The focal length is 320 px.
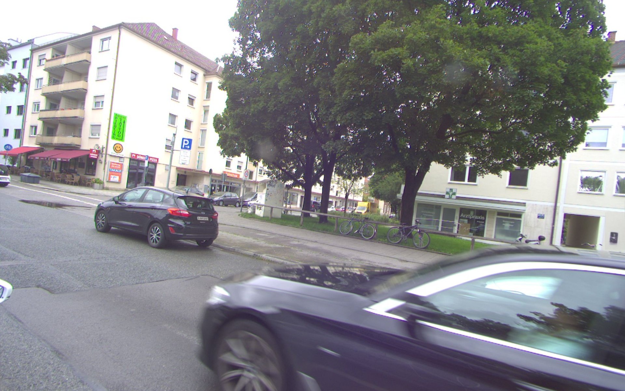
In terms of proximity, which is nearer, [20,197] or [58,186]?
[20,197]

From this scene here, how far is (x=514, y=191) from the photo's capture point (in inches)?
945

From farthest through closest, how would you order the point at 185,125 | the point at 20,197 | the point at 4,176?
the point at 185,125
the point at 4,176
the point at 20,197

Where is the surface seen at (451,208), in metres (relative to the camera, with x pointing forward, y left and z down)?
(26.03, -11.15, 0.30)

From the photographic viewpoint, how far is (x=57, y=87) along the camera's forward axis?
34702 millimetres

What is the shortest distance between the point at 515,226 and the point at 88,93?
4048 centimetres

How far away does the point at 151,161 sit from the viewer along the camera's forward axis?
33.6 m

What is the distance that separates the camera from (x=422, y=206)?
27169 mm

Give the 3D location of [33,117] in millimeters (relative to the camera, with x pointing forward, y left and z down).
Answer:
(38368, 33498, -10001)

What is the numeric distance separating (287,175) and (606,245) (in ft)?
71.7

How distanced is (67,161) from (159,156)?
8.00m

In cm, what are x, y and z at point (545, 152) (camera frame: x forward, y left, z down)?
(1342, -965, -210)

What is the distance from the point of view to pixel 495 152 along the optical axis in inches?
642

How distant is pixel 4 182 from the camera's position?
66.1 feet

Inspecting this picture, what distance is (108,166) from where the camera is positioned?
3001 centimetres

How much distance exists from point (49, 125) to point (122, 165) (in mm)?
14799

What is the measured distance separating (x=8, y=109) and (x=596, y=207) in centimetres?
6412

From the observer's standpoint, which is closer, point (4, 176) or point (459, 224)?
point (4, 176)

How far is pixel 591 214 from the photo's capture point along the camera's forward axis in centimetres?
2177

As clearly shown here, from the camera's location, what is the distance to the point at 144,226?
26.8ft

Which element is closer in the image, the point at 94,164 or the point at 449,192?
the point at 449,192

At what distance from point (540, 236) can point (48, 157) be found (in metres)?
43.0

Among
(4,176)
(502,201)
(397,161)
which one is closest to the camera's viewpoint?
(397,161)
